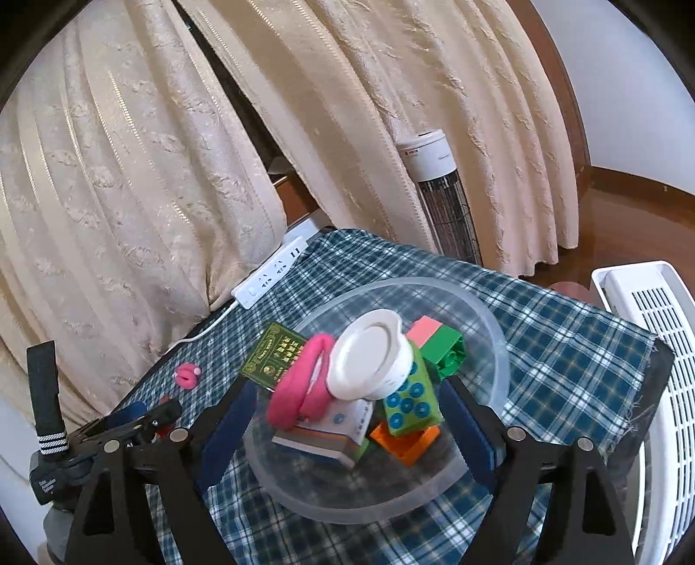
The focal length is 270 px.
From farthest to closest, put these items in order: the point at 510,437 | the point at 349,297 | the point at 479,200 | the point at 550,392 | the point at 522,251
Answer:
the point at 522,251 > the point at 479,200 > the point at 349,297 > the point at 550,392 > the point at 510,437

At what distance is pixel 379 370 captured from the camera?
15.5 cm

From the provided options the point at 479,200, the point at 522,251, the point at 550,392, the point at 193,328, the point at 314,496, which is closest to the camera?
the point at 550,392

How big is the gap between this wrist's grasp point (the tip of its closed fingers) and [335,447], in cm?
6.1

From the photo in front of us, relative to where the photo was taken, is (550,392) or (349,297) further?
(349,297)

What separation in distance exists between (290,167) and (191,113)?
271 mm

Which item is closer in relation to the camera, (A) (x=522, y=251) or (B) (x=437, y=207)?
(B) (x=437, y=207)

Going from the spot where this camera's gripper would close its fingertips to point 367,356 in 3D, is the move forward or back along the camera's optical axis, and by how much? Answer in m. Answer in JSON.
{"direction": "forward", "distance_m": 0.042}

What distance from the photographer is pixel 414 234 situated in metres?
0.572

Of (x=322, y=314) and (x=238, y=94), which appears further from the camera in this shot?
(x=238, y=94)

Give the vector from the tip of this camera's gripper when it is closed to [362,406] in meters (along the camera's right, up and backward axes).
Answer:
(0.008, -0.033, -0.048)

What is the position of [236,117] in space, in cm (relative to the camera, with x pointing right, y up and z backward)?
(-21.4, 36.1, -38.7)

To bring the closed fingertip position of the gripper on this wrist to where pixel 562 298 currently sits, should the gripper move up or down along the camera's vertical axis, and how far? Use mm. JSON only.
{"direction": "up", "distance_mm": 43}

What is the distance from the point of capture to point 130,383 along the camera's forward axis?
1.777 feet

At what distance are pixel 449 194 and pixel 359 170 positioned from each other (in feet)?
0.720

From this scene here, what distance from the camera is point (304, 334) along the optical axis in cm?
29.1

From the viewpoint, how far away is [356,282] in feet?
1.209

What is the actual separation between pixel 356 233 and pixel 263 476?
1.486 ft

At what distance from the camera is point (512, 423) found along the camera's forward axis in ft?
0.461

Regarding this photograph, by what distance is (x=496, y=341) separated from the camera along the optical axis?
0.524 ft

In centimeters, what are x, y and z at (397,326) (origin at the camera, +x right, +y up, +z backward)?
(3.0, -1.2, -16.3)

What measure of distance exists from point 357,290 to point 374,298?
0.068ft

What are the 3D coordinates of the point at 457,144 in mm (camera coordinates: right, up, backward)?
(319, 477, -638)

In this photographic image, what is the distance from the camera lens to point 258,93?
1.371ft

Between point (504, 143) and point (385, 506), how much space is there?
102.9 centimetres

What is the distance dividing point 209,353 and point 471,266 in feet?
1.465

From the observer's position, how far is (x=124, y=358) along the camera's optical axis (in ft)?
1.674
